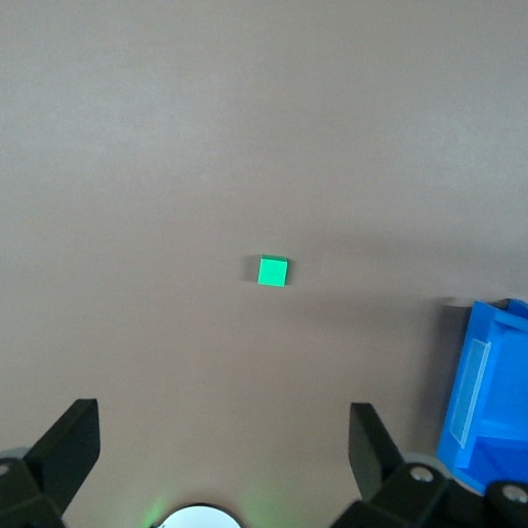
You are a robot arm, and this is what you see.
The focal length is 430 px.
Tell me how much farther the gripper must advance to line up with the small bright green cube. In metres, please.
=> 0.410
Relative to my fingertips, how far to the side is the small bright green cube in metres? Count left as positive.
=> -0.039
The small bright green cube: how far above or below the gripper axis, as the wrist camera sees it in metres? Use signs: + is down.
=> -0.029
